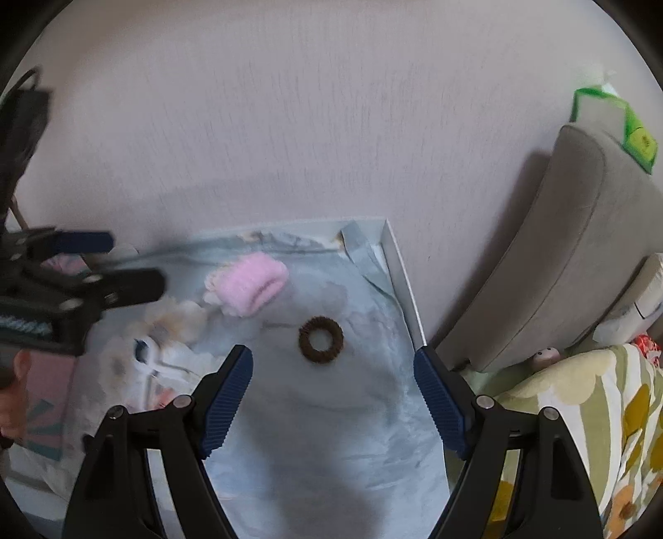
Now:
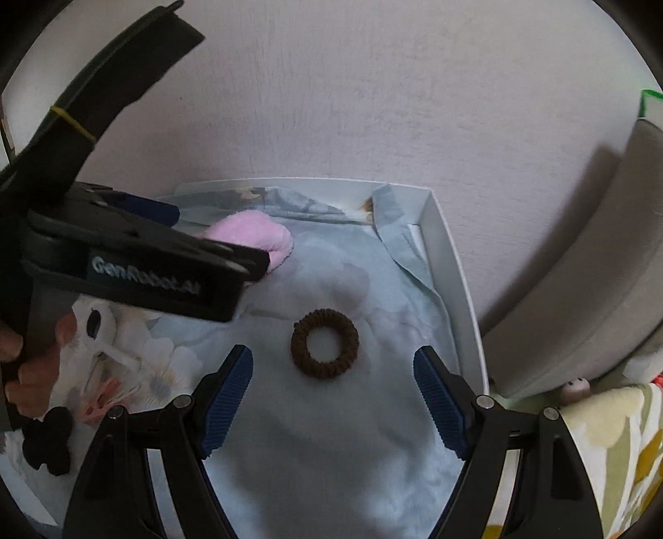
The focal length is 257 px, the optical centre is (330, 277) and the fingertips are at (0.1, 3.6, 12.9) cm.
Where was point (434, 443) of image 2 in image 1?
[404, 397]
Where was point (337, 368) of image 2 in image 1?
[331, 354]
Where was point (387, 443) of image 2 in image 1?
[371, 400]
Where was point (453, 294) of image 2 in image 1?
[404, 294]
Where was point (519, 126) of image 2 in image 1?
[453, 154]
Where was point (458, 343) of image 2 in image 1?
[410, 328]
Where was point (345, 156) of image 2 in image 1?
[319, 203]
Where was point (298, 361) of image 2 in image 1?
[305, 352]
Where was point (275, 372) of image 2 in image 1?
[289, 362]
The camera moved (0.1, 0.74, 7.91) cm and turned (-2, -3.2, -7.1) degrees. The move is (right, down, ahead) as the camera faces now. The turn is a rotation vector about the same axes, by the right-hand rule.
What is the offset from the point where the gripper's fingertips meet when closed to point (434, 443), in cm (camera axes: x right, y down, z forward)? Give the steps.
Same point in image 1: (404, 397)
Lens distortion: too large to triangulate
Depth by eye: about 11.7 cm
Right of the camera: about 6.0 cm
Down from the camera: about 9.6 cm
From the fingertips = (right, down, depth) - fingertips = (6.0, 9.6, 11.7) - (0.1, 3.6, 12.9) = (5.9, 6.0, -1.2) cm
Would closing now pinch that exact spot? no
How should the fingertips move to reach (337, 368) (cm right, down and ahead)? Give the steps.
Same point in image 1: (331, 354)
Lens distortion: small
Without the rotation = (331, 354) rotated by (2, 3.2, 7.1) degrees = (336, 345)
Shift in y = 345 - 368 = -23 px
Pixels from centre = 345 - 277 = 68 px
Depth = (focal length * move down - pixels from centre * move ahead) / shift = (257 * 0.74 - 68 * 7.91) / (-23) = (190.18 - 537.88) / (-23) = -347.7 / (-23) = 15.1 cm
Right of the camera: about 0.4 cm
Down from the camera: about 5.6 cm
From the fingertips = (right, down, depth) - fingertips = (0.4, 5.6, 15.1) - (0.1, 3.6, 12.9) = (0.3, 2.0, 2.2) cm
Would closing now pinch that exact spot? no
